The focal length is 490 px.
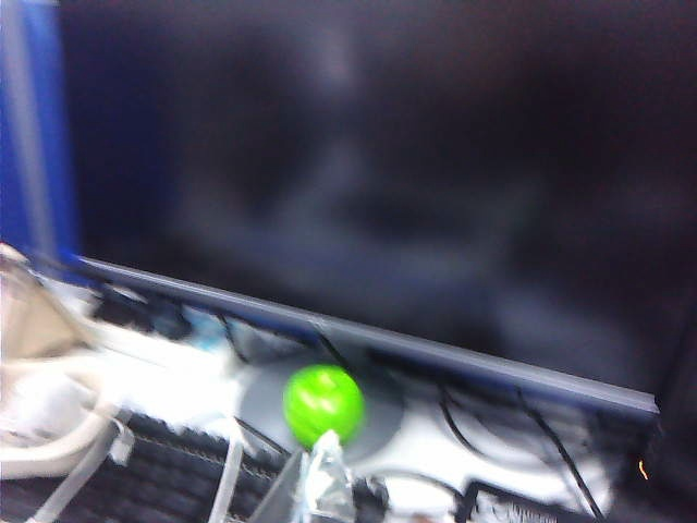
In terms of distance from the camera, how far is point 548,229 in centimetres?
39.5

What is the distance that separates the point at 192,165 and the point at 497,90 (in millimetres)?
293

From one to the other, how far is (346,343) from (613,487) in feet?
1.042

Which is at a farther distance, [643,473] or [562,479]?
[562,479]

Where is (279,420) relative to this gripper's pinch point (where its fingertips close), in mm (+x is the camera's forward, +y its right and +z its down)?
(453, -75, 140)

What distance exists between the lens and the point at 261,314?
0.519m

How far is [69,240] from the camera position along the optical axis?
31.55 inches

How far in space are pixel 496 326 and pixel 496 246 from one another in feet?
0.245

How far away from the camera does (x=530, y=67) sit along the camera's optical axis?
357 millimetres

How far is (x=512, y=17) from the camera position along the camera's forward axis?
0.350m

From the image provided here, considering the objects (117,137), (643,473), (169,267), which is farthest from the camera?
(169,267)

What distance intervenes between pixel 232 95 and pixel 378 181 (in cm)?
15.4

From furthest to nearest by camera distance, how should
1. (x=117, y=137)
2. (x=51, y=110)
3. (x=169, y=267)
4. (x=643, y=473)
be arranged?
(x=51, y=110) > (x=169, y=267) > (x=117, y=137) > (x=643, y=473)

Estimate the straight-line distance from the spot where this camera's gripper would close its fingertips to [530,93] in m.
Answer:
0.341

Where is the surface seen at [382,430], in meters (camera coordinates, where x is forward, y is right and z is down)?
(0.546, 0.031, 0.188)

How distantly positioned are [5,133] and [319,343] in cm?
54.3

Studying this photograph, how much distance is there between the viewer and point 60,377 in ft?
1.480

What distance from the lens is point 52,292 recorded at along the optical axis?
1.916 ft

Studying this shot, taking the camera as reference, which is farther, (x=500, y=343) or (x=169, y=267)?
(x=169, y=267)

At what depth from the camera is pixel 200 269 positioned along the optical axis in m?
0.531

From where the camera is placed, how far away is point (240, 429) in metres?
0.538

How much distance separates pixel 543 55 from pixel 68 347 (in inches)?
24.71

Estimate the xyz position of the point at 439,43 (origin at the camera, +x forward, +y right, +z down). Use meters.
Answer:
(0.372, 0.063, -0.162)

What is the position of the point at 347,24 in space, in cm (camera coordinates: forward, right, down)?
(39.0, -0.5, -18.4)

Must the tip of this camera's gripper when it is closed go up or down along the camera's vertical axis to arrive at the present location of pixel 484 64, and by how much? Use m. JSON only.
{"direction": "up", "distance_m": 0.181}

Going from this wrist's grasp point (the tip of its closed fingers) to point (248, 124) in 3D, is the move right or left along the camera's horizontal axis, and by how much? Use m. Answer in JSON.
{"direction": "left", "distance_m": 0.087}
